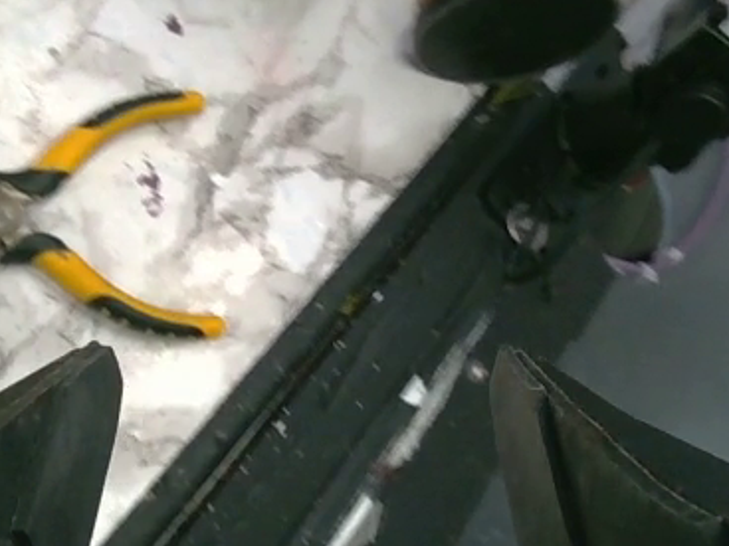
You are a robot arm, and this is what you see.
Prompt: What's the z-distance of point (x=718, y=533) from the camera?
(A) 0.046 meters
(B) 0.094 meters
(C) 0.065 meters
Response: C

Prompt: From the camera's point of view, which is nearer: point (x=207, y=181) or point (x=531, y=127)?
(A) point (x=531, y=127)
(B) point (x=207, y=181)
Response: B

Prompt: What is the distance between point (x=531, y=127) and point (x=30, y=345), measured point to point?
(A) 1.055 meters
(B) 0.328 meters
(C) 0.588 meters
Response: B

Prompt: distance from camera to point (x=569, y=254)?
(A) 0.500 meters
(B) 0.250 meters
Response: A

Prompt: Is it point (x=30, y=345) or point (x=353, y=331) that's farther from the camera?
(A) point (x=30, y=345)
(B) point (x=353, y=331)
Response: B

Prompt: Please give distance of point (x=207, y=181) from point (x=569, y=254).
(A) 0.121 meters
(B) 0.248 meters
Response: B

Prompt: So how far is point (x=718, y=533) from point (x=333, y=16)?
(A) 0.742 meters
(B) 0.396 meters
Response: B

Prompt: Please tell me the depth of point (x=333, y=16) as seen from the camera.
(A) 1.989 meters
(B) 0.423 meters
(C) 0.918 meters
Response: B

